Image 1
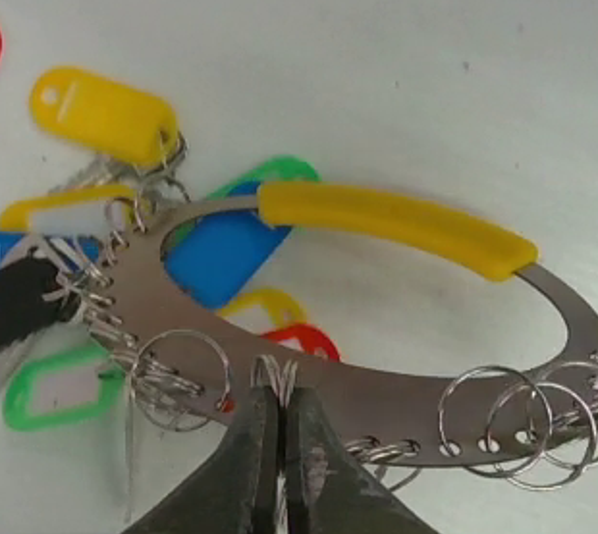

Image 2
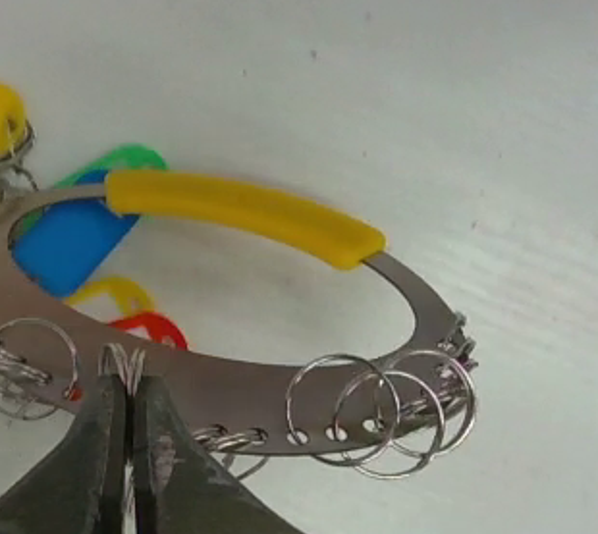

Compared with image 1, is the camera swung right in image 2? yes
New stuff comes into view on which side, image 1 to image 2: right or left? right
